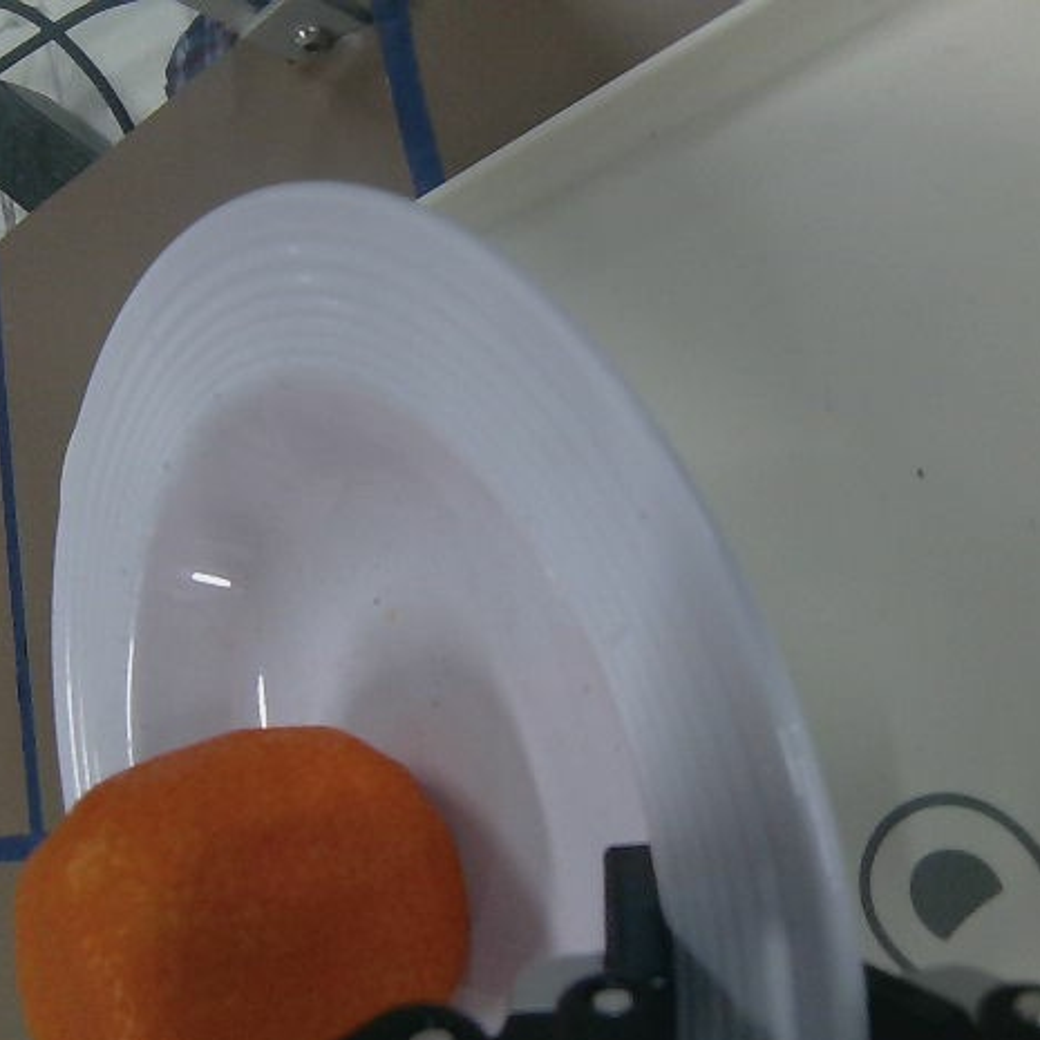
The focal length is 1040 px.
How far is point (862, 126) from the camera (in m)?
0.195
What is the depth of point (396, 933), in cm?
18.2
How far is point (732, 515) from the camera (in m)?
0.206
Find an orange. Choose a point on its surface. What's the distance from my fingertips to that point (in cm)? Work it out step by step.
Where the fingertips would meet: at (669, 911), depth ≈ 16.0 cm
Orange: at (253, 893), depth ≈ 16.8 cm
Forward = object depth - fingertip depth = 16.8 - 16.0 = 0.8 cm
Right of the fingertips ≈ -6.7 cm
Down from the fingertips ≈ 0.0 cm
Total distance = sqrt(forward^2 + right^2 + down^2) = sqrt(0.8^2 + (-6.7)^2 + 0.0^2) = 6.7 cm
